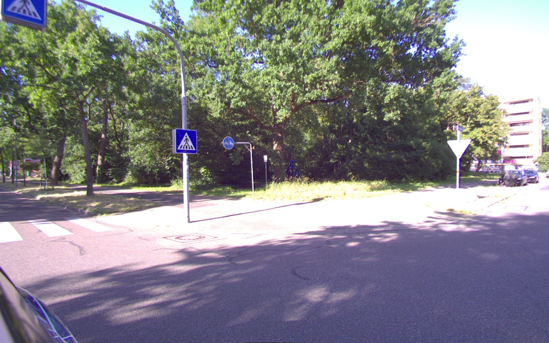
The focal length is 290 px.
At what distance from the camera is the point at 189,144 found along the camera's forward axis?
29.8 feet

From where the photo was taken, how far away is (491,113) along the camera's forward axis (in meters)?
36.3

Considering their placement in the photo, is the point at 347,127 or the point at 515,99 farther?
the point at 515,99

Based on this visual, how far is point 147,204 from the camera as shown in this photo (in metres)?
13.5

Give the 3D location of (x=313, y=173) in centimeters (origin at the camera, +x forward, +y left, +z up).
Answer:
(4285, -646, -44)

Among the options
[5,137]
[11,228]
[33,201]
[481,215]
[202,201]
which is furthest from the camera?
[5,137]

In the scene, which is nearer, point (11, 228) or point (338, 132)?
point (11, 228)

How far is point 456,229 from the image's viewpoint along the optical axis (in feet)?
25.2

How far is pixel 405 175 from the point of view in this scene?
87.3 feet

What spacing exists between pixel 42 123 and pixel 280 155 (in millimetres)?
25143

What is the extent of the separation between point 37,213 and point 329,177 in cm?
3586

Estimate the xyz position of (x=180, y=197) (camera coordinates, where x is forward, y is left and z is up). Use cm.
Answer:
(1714, 541, -157)

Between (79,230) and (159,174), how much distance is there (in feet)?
74.1

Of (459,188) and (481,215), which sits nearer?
(481,215)

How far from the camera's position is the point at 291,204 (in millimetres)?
12875

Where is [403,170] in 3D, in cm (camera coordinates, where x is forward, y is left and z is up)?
(2636, -1229, 0)

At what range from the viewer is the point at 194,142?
924 cm

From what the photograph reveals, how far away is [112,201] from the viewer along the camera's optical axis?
14504 mm

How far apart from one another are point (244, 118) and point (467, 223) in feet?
63.8

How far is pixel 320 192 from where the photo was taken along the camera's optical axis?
1706 cm

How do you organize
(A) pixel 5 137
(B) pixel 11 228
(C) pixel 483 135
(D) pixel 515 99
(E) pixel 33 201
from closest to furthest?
(B) pixel 11 228, (E) pixel 33 201, (C) pixel 483 135, (A) pixel 5 137, (D) pixel 515 99

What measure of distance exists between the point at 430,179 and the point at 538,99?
72.9 m

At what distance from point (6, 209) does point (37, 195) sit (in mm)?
9012
